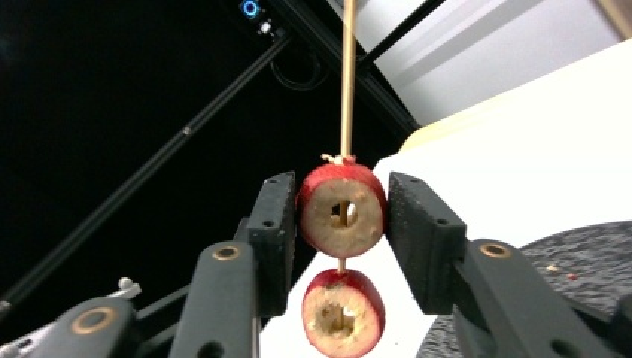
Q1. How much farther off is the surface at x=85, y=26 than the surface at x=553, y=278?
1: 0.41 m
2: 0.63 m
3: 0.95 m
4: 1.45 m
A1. 3

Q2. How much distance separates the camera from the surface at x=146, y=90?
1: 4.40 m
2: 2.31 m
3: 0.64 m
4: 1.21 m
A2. 4

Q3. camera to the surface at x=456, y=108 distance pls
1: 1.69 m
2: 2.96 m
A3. 1

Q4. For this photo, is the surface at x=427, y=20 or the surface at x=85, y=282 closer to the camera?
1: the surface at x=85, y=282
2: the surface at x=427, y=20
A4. 1

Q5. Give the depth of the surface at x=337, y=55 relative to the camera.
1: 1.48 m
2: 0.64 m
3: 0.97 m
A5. 1

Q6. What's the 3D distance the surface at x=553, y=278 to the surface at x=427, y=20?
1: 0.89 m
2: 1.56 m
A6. 2

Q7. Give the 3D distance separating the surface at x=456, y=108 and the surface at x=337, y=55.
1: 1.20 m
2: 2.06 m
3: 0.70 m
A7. 3

